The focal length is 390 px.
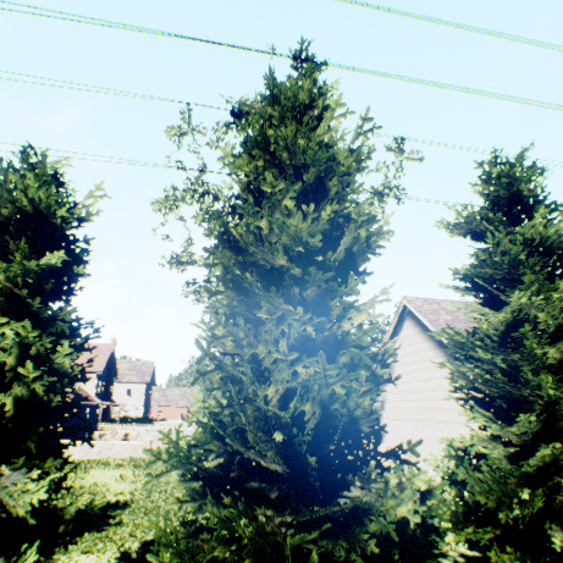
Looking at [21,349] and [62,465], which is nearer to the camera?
[21,349]

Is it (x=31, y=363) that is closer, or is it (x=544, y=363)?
(x=31, y=363)

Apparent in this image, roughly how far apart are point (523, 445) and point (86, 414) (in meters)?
46.1

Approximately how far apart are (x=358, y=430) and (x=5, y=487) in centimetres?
567

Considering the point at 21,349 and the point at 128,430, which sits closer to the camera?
the point at 21,349

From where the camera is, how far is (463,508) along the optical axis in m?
7.75

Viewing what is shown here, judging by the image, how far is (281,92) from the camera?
29.9 feet

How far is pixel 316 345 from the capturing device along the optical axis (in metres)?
6.93

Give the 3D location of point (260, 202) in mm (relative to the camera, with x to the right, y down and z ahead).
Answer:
(-456, -1662, 8578)

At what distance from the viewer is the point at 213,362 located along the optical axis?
6485mm

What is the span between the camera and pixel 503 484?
294 inches

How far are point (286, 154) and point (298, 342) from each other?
368 centimetres

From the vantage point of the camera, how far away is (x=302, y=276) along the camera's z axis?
7178 mm

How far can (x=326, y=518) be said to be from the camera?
644cm

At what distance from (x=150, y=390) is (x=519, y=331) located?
239ft

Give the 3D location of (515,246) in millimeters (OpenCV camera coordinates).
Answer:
(5209, -748, 8982)

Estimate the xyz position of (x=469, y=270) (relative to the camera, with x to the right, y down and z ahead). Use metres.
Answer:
(4.47, -0.22, 9.52)

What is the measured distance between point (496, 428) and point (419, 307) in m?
16.4

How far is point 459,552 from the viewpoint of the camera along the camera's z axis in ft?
36.2

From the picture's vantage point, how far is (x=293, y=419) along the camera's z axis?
6789 mm

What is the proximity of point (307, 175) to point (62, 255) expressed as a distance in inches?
190

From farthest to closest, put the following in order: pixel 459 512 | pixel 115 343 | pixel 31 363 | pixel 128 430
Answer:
1. pixel 115 343
2. pixel 128 430
3. pixel 459 512
4. pixel 31 363

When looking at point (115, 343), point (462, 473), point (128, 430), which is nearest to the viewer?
point (462, 473)
